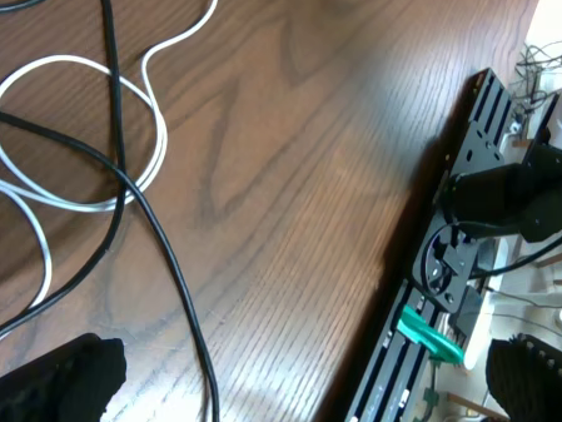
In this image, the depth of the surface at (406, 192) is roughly 15.3 inches.
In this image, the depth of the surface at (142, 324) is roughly 9.8 inches.
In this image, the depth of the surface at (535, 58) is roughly 90.7 inches.
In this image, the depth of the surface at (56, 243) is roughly 9.2 inches.
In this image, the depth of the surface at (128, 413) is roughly 9.3 inches.
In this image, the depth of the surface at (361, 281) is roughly 13.5 inches.
